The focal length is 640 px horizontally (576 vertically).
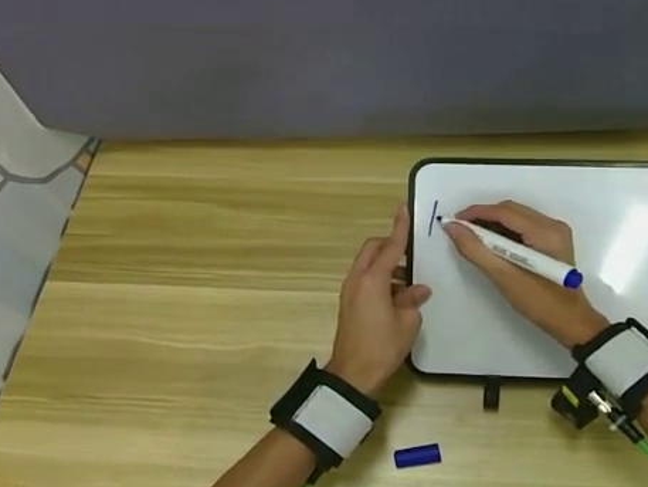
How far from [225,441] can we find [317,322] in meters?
0.134

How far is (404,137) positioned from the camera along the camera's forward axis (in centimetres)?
67.6

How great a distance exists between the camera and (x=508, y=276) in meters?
0.470

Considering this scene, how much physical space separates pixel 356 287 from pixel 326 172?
0.223 m

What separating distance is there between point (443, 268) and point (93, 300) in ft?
1.139

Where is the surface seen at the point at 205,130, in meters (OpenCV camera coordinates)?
(-0.129, -0.137, 0.702)

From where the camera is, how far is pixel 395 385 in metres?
0.566

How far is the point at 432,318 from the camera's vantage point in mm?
549

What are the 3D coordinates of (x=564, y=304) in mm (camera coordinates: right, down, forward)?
(175, 49, 461)

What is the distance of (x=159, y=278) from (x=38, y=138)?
19.1cm

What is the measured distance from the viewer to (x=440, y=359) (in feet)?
1.806

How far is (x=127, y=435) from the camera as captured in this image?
59.6 centimetres

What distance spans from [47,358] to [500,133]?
1.670ft

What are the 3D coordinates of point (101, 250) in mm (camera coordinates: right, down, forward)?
(-226, 6, 685)

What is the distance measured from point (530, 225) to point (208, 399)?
0.329 m

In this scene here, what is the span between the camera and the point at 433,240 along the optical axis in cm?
53.8

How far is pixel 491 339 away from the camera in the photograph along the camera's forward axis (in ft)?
1.786

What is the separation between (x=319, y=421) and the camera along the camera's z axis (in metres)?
0.449
